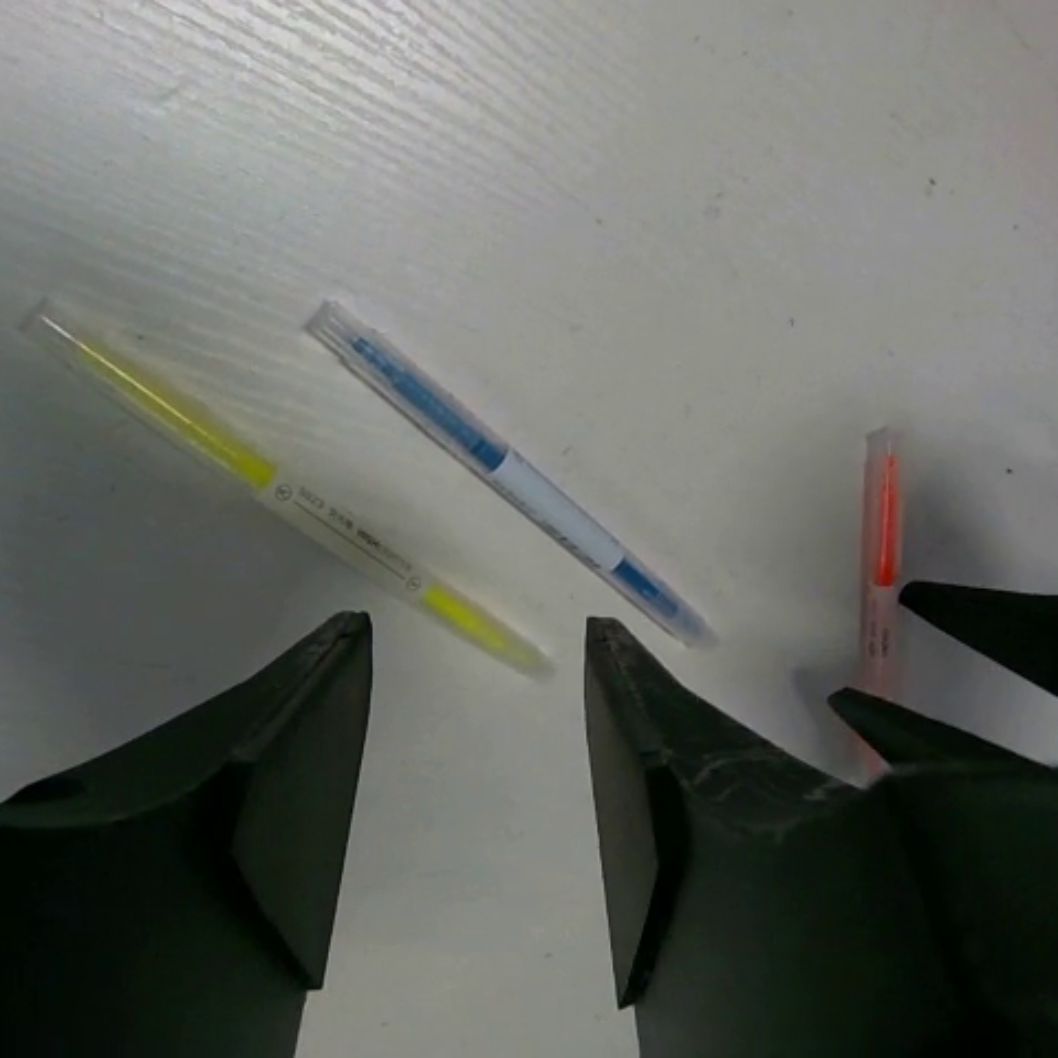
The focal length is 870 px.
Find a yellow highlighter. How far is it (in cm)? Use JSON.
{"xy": [142, 395], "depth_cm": 17.4}
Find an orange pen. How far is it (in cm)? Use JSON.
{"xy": [882, 527], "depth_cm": 27.7}
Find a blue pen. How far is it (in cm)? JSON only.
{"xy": [362, 351], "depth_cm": 18.5}
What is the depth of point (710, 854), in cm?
6.2
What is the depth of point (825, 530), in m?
0.271
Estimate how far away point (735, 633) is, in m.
0.274
